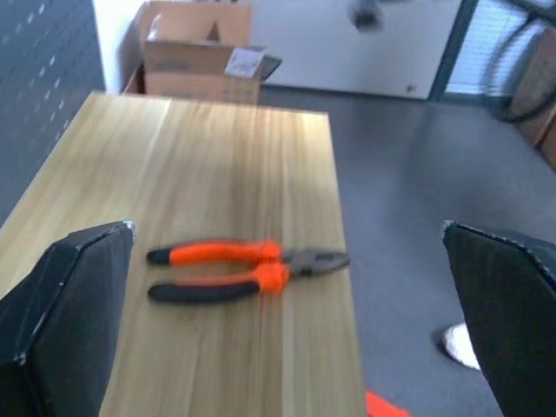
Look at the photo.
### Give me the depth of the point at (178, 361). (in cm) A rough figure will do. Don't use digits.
Thirty centimetres

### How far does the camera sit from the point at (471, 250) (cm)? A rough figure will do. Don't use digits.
Ten centimetres

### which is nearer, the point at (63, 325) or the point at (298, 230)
The point at (63, 325)

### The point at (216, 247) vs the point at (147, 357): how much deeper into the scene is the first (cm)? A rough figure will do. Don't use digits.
Six centimetres

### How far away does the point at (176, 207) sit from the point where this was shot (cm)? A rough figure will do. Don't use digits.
Forty centimetres

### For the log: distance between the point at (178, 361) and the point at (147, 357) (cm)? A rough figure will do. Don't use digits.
Two centimetres

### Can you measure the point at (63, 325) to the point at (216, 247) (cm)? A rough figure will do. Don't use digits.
Twenty-nine centimetres

